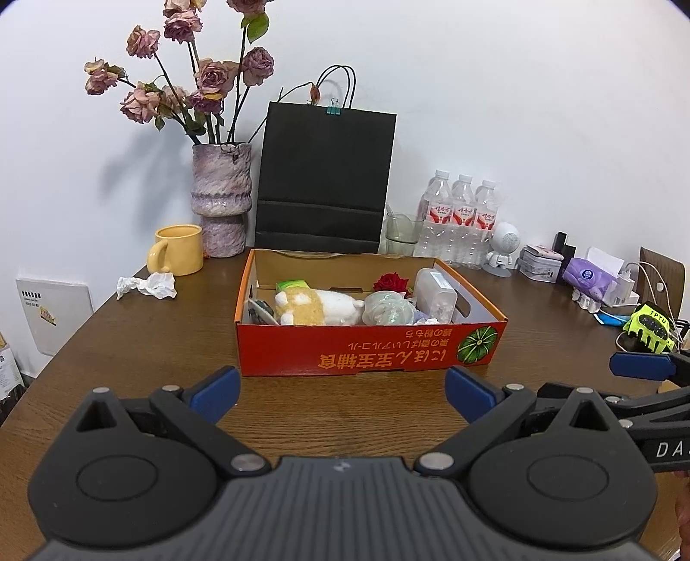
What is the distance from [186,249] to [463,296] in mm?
483

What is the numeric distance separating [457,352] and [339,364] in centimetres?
14.8

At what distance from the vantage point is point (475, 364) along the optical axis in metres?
0.398

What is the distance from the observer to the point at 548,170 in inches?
28.08

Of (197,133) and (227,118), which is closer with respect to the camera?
(197,133)

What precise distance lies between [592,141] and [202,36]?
1086 millimetres

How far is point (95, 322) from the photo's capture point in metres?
0.376

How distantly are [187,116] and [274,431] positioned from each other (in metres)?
0.567

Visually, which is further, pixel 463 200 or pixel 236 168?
pixel 463 200

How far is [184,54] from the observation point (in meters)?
0.531

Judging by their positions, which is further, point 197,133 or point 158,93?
point 197,133

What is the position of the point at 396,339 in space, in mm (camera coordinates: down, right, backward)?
(55, 58, -347)

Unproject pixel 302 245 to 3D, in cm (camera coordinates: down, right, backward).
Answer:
(-8.8, -8.4, -64.3)

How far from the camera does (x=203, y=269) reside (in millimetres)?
584

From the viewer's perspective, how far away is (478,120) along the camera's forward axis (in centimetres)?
65.6

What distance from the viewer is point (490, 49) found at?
0.572 meters

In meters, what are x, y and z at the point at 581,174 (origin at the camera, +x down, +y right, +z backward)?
(-0.340, 0.700, -0.717)

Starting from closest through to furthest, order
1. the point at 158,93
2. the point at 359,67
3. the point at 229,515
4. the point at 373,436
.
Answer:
the point at 229,515
the point at 373,436
the point at 158,93
the point at 359,67

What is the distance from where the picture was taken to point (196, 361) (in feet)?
1.144

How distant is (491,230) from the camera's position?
72.5 centimetres

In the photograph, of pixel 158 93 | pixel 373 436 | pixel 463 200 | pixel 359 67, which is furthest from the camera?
pixel 463 200

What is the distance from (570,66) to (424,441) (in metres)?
1.005

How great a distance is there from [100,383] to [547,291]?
0.902 metres
